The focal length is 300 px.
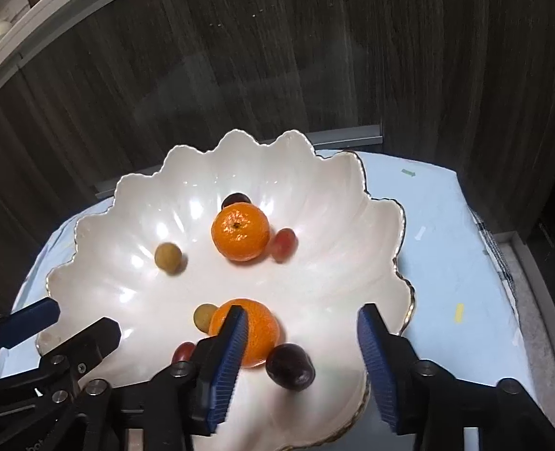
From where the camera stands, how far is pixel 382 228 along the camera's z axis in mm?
178

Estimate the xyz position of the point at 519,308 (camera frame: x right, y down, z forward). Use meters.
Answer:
(0.624, 0.213, 0.563)

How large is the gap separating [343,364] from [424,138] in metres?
0.429

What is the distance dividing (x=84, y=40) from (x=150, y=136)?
0.698 feet

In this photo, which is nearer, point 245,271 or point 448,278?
point 448,278

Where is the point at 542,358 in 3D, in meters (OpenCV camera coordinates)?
(0.640, 0.326, 0.455)

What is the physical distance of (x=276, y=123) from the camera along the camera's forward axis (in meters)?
0.452

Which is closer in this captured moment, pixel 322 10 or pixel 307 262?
pixel 307 262

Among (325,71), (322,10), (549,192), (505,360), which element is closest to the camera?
(505,360)

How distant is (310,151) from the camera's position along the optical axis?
241 millimetres

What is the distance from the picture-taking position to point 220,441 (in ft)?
0.477

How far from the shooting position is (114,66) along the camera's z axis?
36.8 centimetres

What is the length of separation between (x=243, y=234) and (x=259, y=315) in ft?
0.229

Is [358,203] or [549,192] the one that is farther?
[549,192]

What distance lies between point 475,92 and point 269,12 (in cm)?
33.9

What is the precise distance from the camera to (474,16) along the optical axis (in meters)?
0.277

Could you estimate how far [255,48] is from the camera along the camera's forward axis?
14.19 inches

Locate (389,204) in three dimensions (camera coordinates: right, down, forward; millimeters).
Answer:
(69, -13, 175)

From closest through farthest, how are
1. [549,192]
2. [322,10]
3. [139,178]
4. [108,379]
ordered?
[108,379] → [139,178] → [322,10] → [549,192]

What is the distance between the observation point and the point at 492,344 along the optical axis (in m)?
0.149

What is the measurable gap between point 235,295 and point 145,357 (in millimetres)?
93

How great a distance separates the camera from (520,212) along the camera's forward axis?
0.554 metres

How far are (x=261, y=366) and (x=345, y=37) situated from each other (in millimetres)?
397
